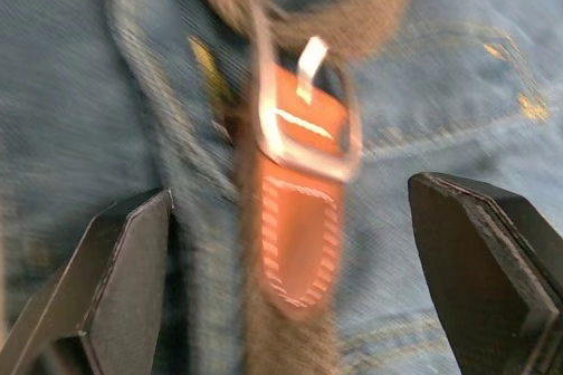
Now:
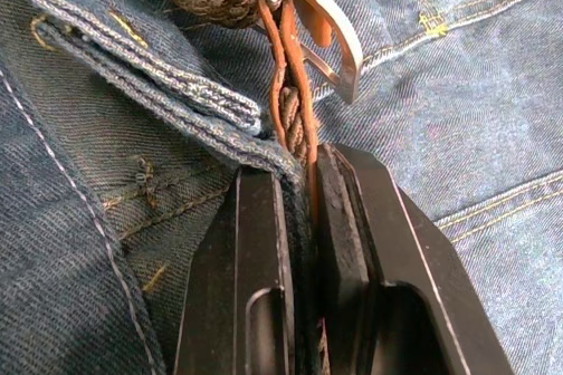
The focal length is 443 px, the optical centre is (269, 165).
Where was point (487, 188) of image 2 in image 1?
hidden
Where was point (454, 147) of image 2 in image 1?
hidden
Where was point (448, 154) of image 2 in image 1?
hidden
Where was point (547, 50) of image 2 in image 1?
out of view
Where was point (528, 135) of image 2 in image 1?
out of view
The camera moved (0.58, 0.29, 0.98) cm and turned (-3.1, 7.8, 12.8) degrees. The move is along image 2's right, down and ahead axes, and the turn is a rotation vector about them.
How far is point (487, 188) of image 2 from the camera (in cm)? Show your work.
In image 1: hidden, so can't triangulate
Estimated depth ≈ 16.5 cm
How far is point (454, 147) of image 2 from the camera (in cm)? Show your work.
In image 1: hidden, so can't triangulate
Estimated depth ≈ 16.1 cm
